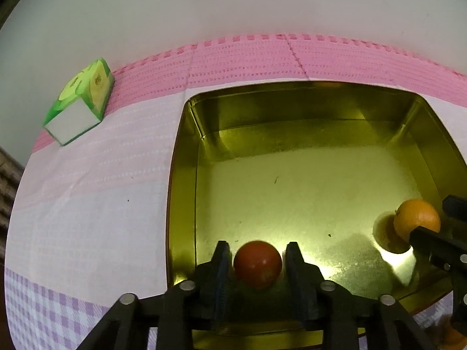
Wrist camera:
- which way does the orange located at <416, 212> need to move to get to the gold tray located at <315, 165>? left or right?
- left
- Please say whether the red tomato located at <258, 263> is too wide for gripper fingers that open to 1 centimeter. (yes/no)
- yes
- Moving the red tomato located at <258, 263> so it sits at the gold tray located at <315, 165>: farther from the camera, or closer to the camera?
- farther
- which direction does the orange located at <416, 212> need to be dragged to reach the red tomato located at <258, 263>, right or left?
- left
